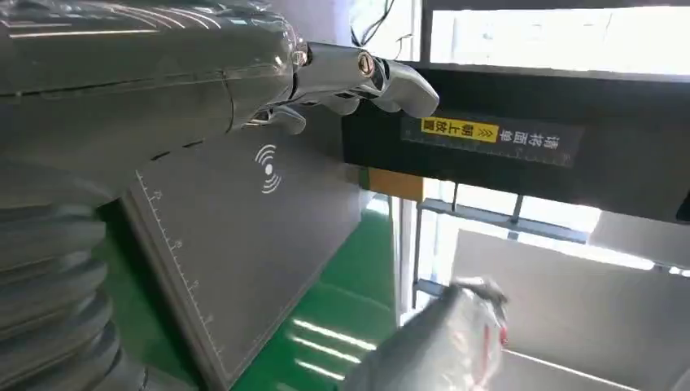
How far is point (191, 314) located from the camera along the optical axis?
323 mm

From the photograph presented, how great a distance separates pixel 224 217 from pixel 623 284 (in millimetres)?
2852

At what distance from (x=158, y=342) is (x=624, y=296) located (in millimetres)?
2941

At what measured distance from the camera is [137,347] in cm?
29.8

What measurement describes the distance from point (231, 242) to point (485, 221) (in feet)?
8.937

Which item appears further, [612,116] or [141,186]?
[612,116]

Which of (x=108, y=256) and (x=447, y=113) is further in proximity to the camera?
(x=447, y=113)

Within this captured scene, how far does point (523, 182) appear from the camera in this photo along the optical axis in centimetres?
43.5

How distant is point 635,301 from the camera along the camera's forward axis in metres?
2.338

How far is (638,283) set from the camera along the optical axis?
90.22 inches

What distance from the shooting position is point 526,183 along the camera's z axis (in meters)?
0.434

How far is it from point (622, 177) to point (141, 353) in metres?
0.514

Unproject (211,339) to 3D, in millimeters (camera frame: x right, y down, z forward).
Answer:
(-142, 145, 354)

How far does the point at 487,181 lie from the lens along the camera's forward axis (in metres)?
0.456

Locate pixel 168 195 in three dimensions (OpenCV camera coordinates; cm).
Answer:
(-14.6, -0.2, 27.8)

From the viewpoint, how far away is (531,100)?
38.6cm

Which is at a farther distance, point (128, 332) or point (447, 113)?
point (447, 113)
